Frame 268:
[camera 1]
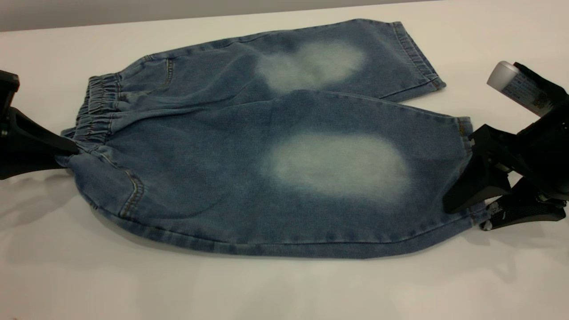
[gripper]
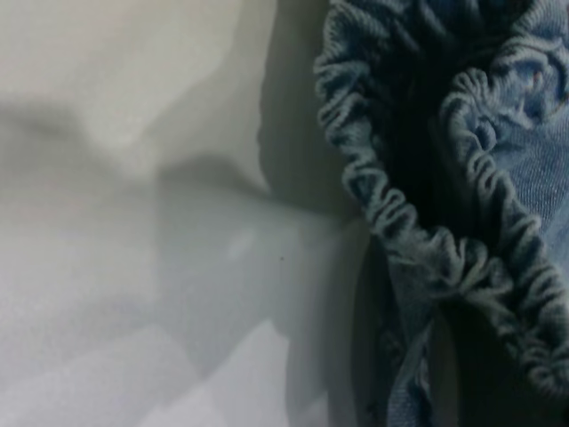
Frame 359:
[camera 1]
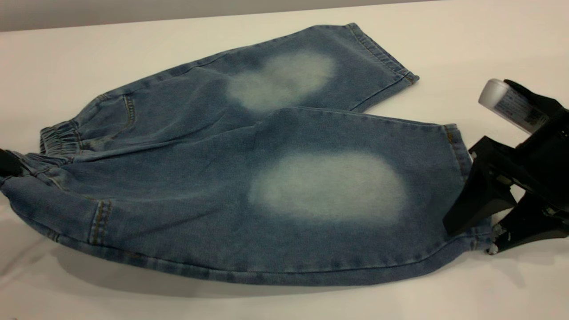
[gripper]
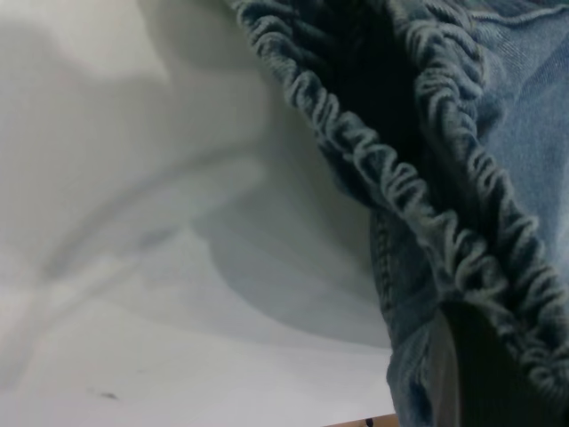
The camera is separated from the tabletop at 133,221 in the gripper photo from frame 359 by 19 cm.
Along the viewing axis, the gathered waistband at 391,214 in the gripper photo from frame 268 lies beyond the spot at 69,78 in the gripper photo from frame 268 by 3 cm.
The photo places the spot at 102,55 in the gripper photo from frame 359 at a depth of 16 cm.
